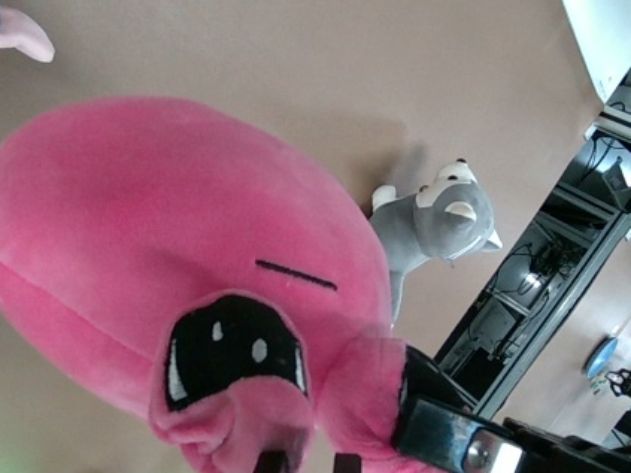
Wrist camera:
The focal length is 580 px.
(1) What distance separates the toy located at (148, 239) from the camera?
[A] 1567mm
[B] 184mm
[C] 767mm
[D] 376mm
Solution: B
(2) the depth at pixel (109, 2)?
[A] 833mm
[B] 1414mm
[C] 2400mm
[D] 490mm
Solution: D
(3) Can you tell how far pixel (613, 291) is from the camera?
[A] 963mm
[B] 1788mm
Solution: B
(4) How far away does pixel (328, 163) sit from the point where this was shot?
[A] 380mm
[B] 737mm
Solution: B
(5) What is the distance between pixel (45, 97) and the toy located at (148, 239), measured point to point?
[A] 104mm
[B] 196mm
[C] 55mm
[D] 369mm
Solution: D
(6) Based on this photo, what's the distance between pixel (328, 163) and pixel (291, 35)?
[A] 173mm
[B] 322mm
Solution: A
(7) Is pixel (187, 326) nearer than 110mm to the camera or not?
[A] Yes
[B] No
Solution: B
(8) Give me the difference in range between pixel (227, 100) and pixel (45, 97), the first being farther.
[A] 109mm
[B] 74mm
[C] 161mm
[D] 238mm
Solution: A
